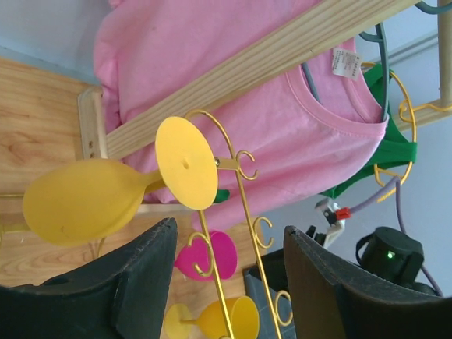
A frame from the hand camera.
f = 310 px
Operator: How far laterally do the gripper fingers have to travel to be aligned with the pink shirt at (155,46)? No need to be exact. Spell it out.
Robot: Left: eleven centimetres.
